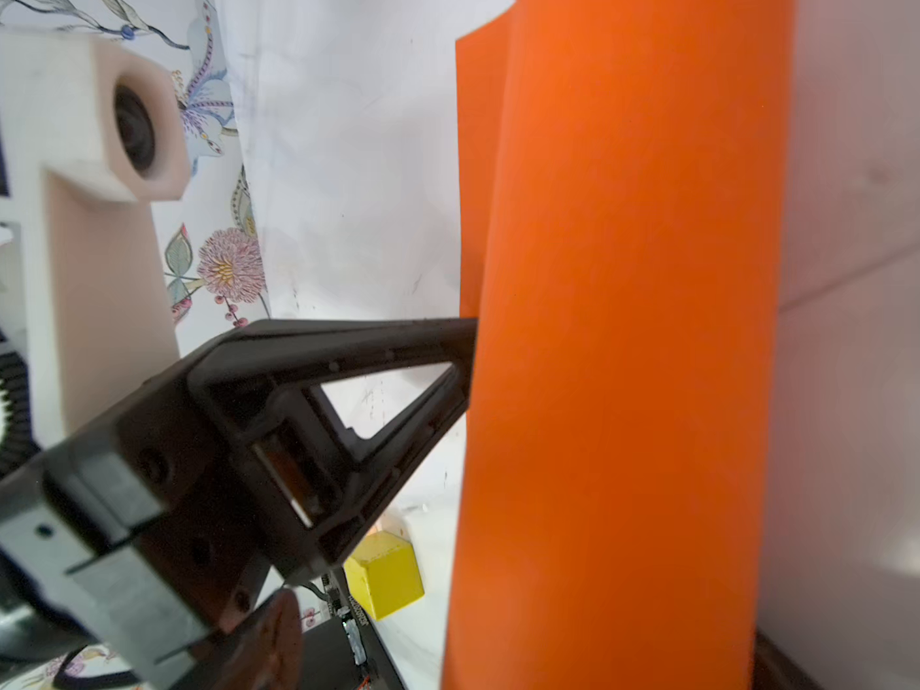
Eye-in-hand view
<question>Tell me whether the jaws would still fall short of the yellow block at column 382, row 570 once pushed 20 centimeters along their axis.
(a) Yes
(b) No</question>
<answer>b</answer>
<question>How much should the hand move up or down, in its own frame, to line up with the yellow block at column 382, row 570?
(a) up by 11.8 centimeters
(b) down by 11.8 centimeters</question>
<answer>b</answer>
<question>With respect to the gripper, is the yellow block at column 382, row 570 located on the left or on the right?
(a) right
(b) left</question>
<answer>b</answer>
